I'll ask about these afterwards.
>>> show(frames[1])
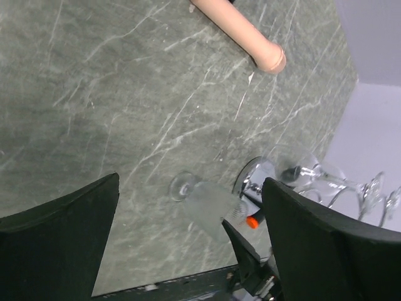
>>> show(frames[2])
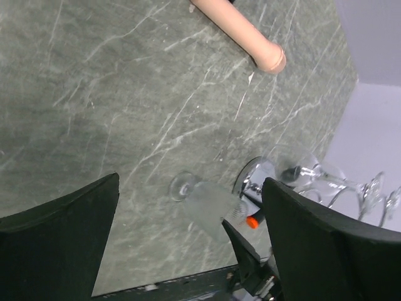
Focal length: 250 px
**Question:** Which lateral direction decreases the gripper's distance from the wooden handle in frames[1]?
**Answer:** Right.

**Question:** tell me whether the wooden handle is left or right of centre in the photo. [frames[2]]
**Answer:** Right.

